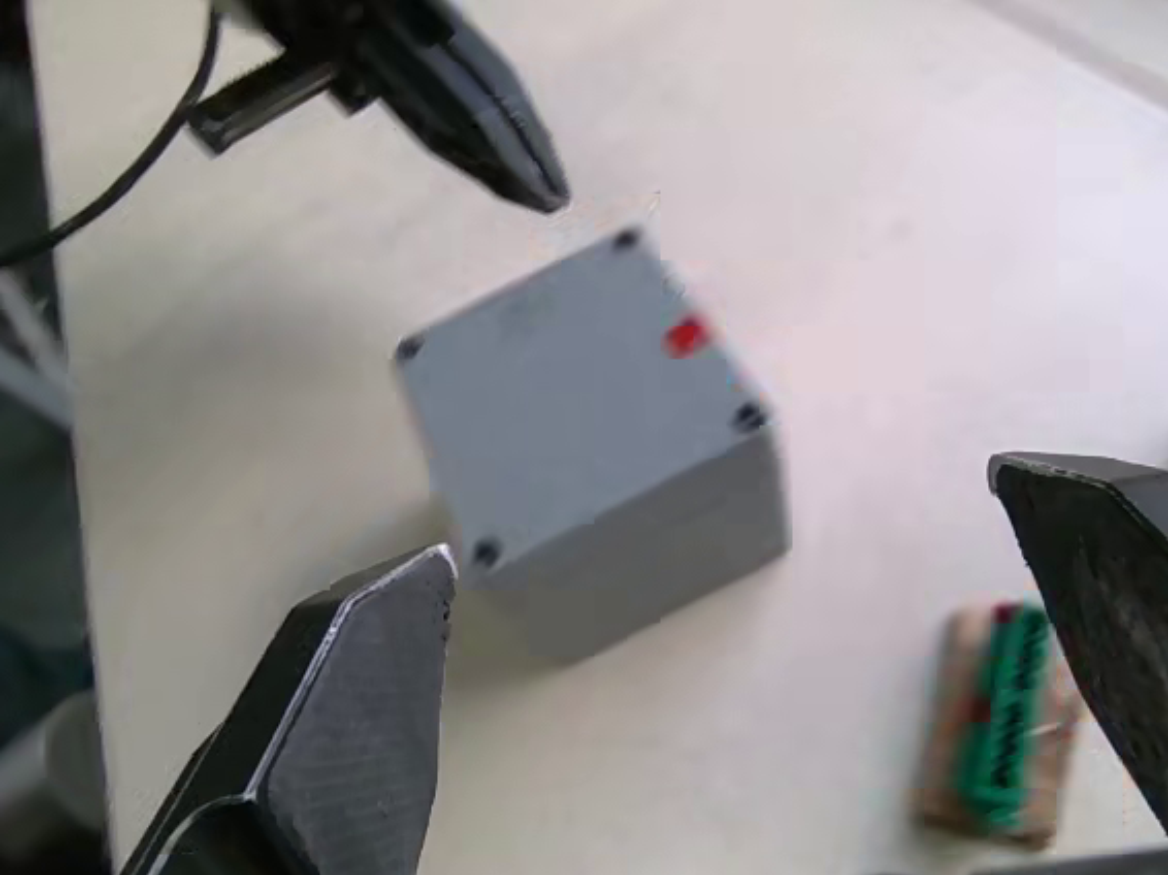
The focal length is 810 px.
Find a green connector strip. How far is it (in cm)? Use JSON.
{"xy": [1006, 706], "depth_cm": 17.0}
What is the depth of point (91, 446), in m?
0.29
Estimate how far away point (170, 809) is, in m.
0.06
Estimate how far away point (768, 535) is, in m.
0.20
